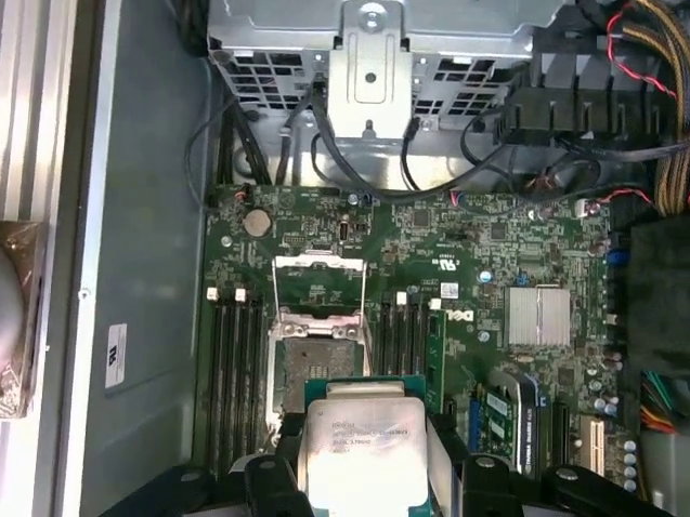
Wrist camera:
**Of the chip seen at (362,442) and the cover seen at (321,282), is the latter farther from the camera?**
Yes

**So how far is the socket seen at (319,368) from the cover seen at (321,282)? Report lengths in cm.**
Approx. 6.3 centimeters

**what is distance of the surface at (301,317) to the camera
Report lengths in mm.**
Approx. 308 millimeters

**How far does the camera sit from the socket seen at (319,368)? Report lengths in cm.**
Approx. 31.4 centimeters

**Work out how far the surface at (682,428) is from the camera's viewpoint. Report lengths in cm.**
Approx. 27.9 centimeters

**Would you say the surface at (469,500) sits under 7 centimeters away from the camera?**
No

